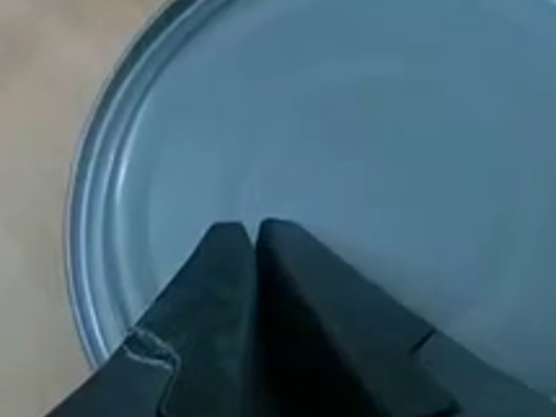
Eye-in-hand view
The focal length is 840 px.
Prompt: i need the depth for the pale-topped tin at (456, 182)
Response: 128mm.

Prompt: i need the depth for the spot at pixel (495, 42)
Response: 131mm.

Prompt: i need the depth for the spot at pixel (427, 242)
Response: 128mm.

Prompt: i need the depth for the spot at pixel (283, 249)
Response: 97mm.

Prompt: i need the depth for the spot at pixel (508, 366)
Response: 122mm.

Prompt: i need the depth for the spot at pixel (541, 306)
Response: 123mm.

